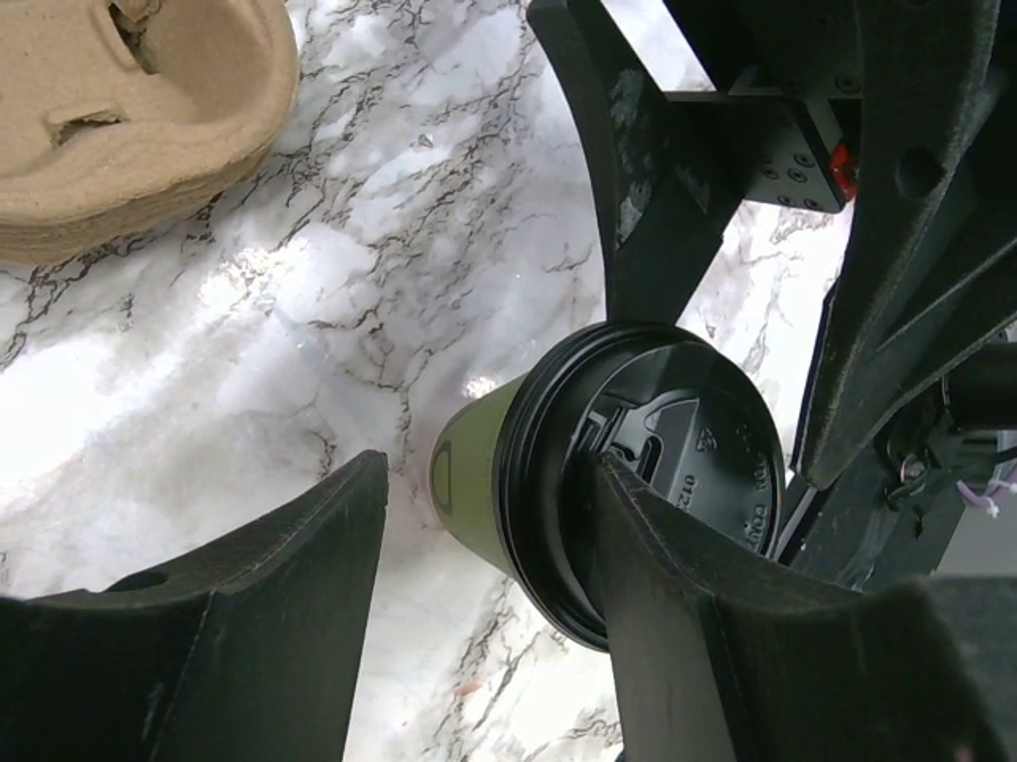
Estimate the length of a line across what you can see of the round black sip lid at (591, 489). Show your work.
Physical span: about 8.1 cm
Opposite edges: (502, 543), (758, 392)
Span in the image = sqrt((758 - 502)^2 + (543 - 392)^2) = 297 px
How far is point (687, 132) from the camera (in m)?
0.197
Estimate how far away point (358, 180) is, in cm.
24.8
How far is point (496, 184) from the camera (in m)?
0.281
